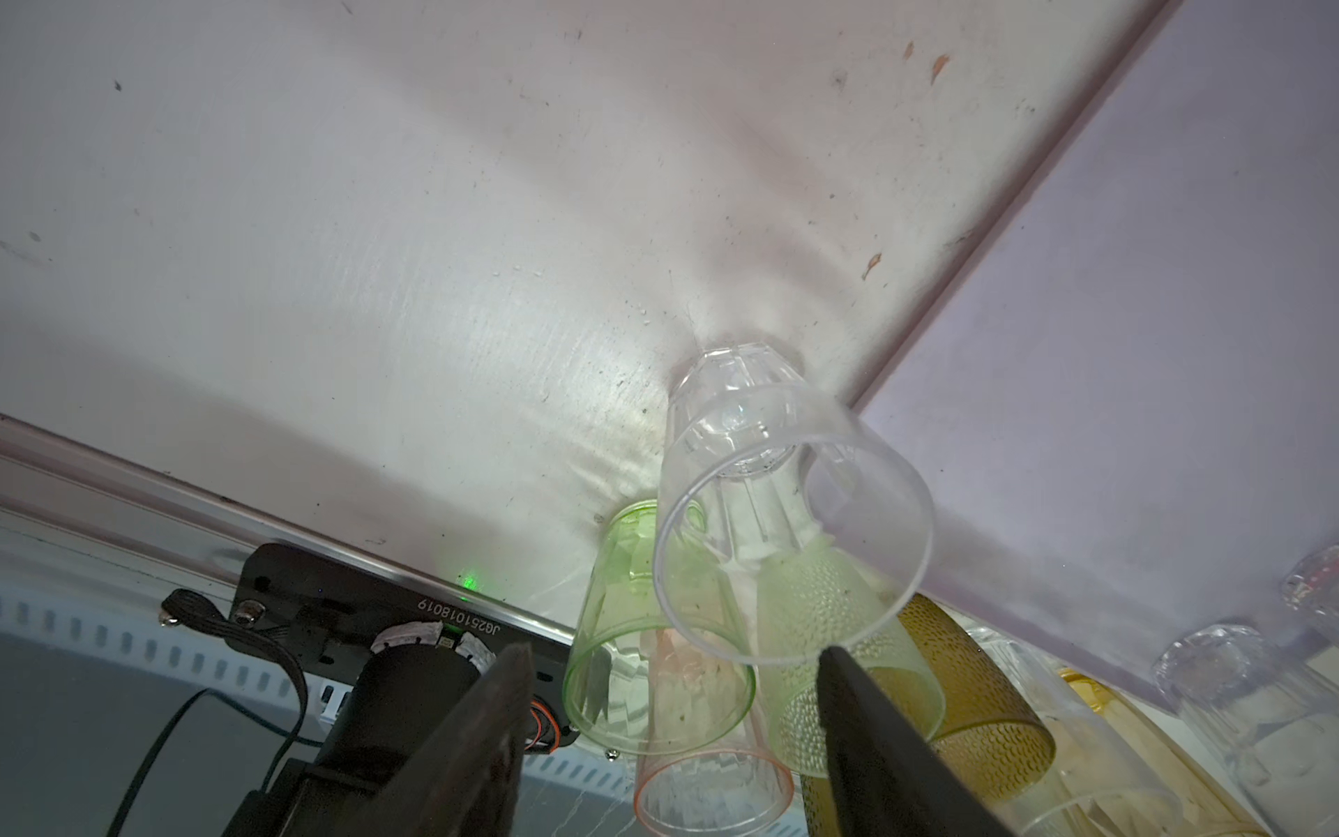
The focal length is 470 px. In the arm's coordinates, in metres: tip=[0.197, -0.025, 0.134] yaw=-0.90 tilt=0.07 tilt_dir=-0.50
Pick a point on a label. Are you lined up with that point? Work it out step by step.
Label: at (447, 642)
Where the gripper would land: (649, 403)
Error right in the picture ≈ -0.110 m
Error up in the picture ≈ -0.123 m
Picture right, in the arm's axes = (cos(yaw), sin(yaw)) = (cos(-0.90), sin(-0.90)) = (0.622, -0.783)
Picture up, in the arm's axes = (-sin(yaw), cos(yaw)) = (0.783, 0.622)
Move = error right · picture right + error up · picture up = -0.110 · (0.622, -0.783) + (-0.123) · (0.783, 0.622) = (-0.165, 0.010) m
New position = tip + move = (0.197, -0.025) + (-0.165, 0.010) = (0.032, -0.015) m
Length of the move = √((-0.165)² + 0.010²) = 0.165 m
Lined up (within 0.02 m)? 0.165 ≥ 0.02, so no
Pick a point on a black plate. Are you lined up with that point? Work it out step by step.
Black plate: at (290, 579)
Where the gripper would land: (649, 403)
Error right in the picture ≈ -0.175 m
Error up in the picture ≈ -0.079 m
Picture right, in the arm's axes = (cos(yaw), sin(yaw)) = (cos(-0.90), sin(-0.90)) = (0.622, -0.783)
Picture up, in the arm's axes = (-sin(yaw), cos(yaw)) = (0.783, 0.622)
Move = error right · picture right + error up · picture up = -0.175 · (0.622, -0.783) + (-0.079) · (0.783, 0.622) = (-0.171, 0.088) m
New position = tip + move = (0.197, -0.025) + (-0.171, 0.088) = (0.026, 0.063) m
Length of the move = √((-0.171)² + 0.088²) = 0.192 m
Lined up (within 0.02 m)? 0.192 ≥ 0.02, so no
